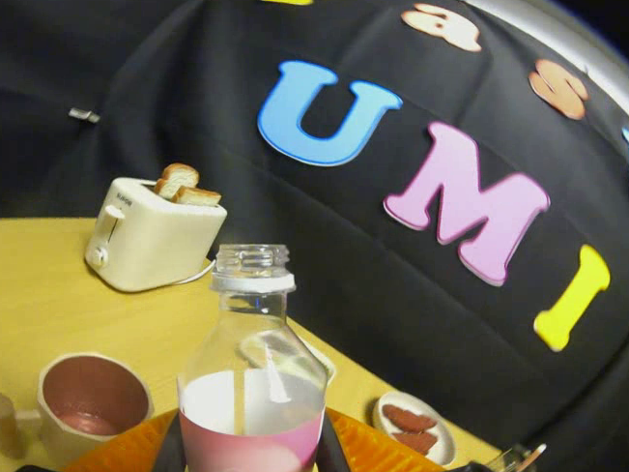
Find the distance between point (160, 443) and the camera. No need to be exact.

8 centimeters.

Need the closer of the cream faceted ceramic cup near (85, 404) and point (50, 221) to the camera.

The cream faceted ceramic cup near (85, 404).

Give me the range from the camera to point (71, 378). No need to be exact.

13 centimeters.

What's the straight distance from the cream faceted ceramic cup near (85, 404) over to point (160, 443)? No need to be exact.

12 centimeters.

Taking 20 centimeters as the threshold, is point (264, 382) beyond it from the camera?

No.

